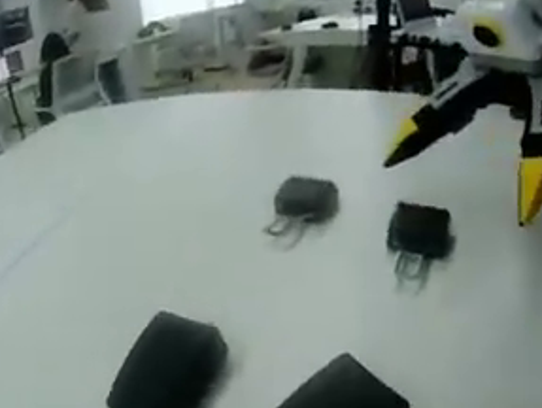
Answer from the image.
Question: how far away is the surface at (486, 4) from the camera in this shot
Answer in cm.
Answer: roughly 24.5 cm

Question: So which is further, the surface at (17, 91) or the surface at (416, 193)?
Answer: the surface at (17, 91)

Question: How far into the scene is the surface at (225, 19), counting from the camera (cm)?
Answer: roughly 406.6 cm

